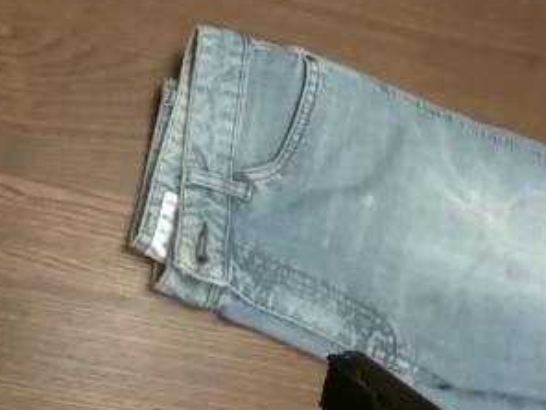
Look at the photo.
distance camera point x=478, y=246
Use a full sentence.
Measured from the camera, point x=478, y=246 is 511 mm away.
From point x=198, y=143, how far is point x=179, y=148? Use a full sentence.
The Euclidean distance from point x=198, y=143 to point x=179, y=148 measures 14 mm.
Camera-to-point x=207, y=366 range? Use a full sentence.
From the look of it, point x=207, y=366 is 430 mm from the camera.
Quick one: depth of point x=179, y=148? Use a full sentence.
Measured from the camera, point x=179, y=148 is 437 mm away.
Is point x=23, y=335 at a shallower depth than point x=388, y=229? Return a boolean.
true
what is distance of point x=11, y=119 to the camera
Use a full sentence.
From the viewpoint of this photo, point x=11, y=119 is 420 mm away.
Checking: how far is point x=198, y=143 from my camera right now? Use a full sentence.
Point x=198, y=143 sits 440 mm from the camera.
